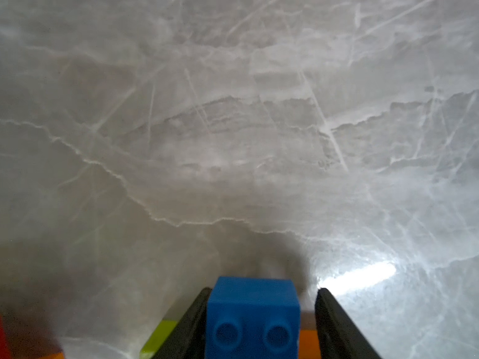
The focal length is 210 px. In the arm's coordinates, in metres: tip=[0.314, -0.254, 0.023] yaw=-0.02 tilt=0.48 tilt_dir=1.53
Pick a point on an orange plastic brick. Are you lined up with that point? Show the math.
Orange plastic brick: at (307, 347)
Where the gripper would land: (264, 301)
Gap right in the picture ~ 0.020 m
Gap up in the picture ~ -0.023 m
Picture right, in the arm's axes = (cos(yaw), sin(yaw)) = (cos(-0.02), sin(-0.02)) = (1.000, -0.020)
Picture up, in the arm's axes = (-sin(yaw), cos(yaw)) = (0.020, 1.000)
Move = gap right * picture right + gap up * picture up = 0.020 * (1.000, -0.020) + (-0.023) * (0.020, 1.000) = (0.020, -0.023) m
Target = tip + move = (0.314, -0.254) + (0.020, -0.023) = (0.334, -0.277) m
Distance to move = sqrt(0.020**2 + (-0.023)**2) = 0.030 m
Lined up (within 0.02 m)? 0.030 >= 0.02, so no
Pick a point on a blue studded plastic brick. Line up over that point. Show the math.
Blue studded plastic brick: at (253, 309)
Where the gripper would land: (264, 301)
Gap right in the picture ~ -0.004 m
Gap up in the picture ~ 0.011 m (measured in the arm's xy plane; from this camera angle, the point appears below the landing spot)
Picture right, in the arm's axes = (cos(yaw), sin(yaw)) = (cos(-0.02), sin(-0.02)) = (1.000, -0.020)
Picture up, in the arm's axes = (-sin(yaw), cos(yaw)) = (0.020, 1.000)
Move = gap right * picture right + gap up * picture up = -0.004 * (1.000, -0.020) + 0.011 * (0.020, 1.000) = (-0.004, 0.011) m
Target = tip + move = (0.314, -0.254) + (-0.004, 0.011) = (0.310, -0.243) m
Distance to move = sqrt((-0.004)**2 + 0.011**2) = 0.012 m
Lined up before the move (within 0.02 m)? 0.012 < 0.02, so yes
